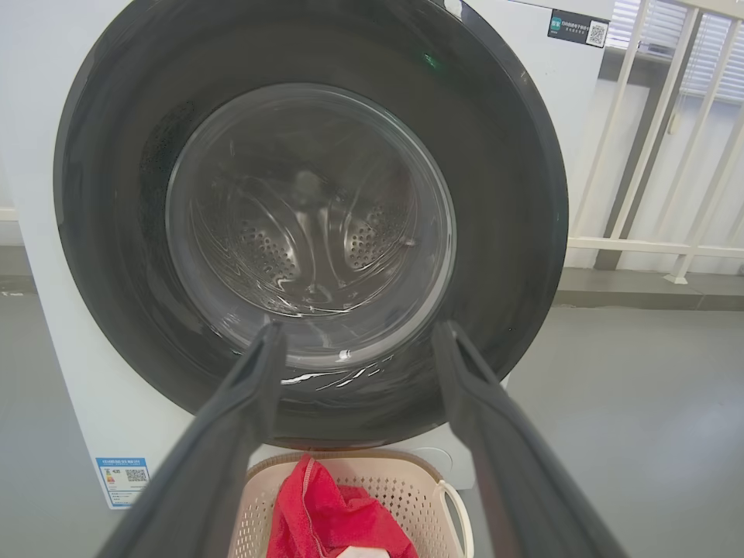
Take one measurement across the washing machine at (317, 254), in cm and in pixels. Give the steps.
True size ≈ 56.6 cm
Opposite edges: (28, 254), (563, 254)
Size in the image = 563 - 28 = 535 px
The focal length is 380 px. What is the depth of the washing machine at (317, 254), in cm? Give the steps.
Distance from the camera = focal length * true size / size in the image = 380 * 56.6 / 535 = 40.2 cm
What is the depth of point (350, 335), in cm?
49.8
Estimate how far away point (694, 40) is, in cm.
120.9
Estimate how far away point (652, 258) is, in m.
1.552
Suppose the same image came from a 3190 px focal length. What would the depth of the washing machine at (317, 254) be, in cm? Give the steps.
Distance from the camera = focal length * true size / size in the image = 3190 * 56.6 / 535 = 337.5 cm
